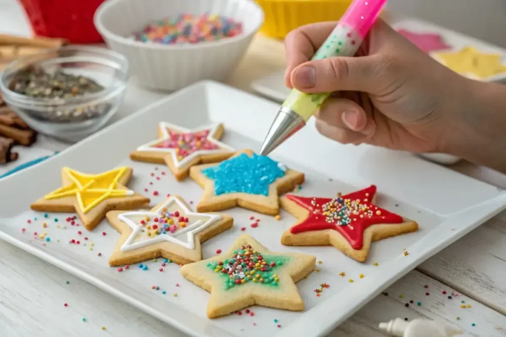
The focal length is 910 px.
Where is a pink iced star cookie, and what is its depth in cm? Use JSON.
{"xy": [184, 148], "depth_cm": 57.9}
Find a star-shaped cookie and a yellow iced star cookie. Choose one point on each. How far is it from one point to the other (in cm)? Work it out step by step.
Star-shaped cookie: at (342, 222), depth ≈ 50.5 cm
Yellow iced star cookie: at (91, 195), depth ≈ 53.2 cm
Difference in the image plane ≈ 14.6 cm
Depth difference = 53.2 - 50.5 = 2.7 cm
Distance = √(difference in the image plane² + depth difference²) = √(14.6² + 2.7²) = 14.8 cm
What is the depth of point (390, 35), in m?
0.534
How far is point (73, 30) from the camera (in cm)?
71.7
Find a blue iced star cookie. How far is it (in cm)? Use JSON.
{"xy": [244, 183], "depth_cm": 54.3}
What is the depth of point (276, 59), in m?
0.716
